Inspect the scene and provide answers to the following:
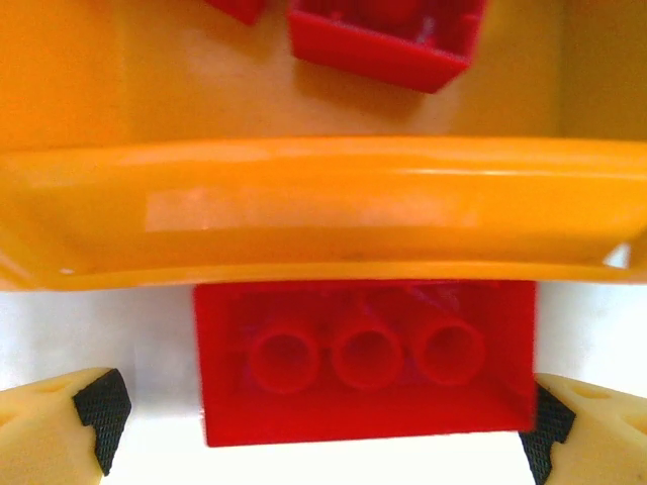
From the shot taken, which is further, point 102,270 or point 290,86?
point 290,86

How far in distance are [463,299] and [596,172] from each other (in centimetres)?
4.2

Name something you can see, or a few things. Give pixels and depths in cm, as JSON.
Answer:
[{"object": "red lego", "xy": [363, 357], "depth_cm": 8.0}]

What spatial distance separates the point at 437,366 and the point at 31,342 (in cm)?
9.6

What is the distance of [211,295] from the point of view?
0.077 metres

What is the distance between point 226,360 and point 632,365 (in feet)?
0.334

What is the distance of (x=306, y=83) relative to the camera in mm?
91

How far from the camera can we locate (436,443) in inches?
4.03

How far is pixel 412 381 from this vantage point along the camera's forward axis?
0.281 feet

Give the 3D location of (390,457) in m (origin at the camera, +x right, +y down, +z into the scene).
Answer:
(0.019, 0.055, 0.102)

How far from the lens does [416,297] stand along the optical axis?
8.5 cm

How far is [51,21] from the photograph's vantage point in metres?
0.070

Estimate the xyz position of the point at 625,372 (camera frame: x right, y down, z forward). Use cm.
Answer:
(7.9, 3.3, 10.1)

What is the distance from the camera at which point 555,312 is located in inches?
3.90

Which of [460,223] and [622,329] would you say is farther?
[622,329]

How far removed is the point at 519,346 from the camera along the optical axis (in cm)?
8.0

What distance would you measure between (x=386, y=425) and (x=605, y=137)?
0.071 metres
